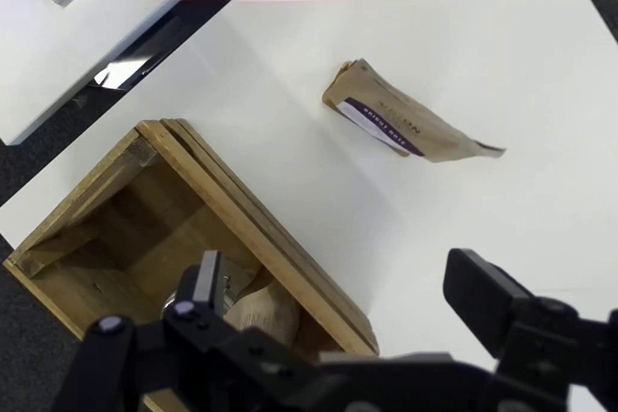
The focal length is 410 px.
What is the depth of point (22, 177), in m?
1.388
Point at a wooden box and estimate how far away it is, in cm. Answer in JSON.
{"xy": [161, 206], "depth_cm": 53.6}
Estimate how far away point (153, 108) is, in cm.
51.2
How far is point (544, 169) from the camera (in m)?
0.472
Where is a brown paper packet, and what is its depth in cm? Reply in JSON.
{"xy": [360, 96], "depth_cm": 37.3}
